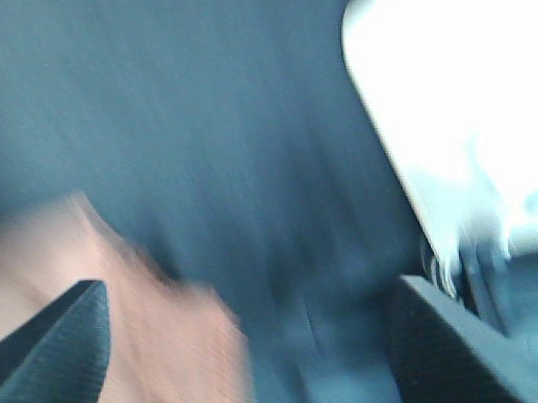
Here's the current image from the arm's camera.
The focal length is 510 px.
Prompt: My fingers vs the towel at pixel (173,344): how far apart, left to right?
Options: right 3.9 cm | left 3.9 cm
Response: left 3.9 cm

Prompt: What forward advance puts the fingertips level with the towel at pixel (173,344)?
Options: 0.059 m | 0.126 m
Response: 0.126 m

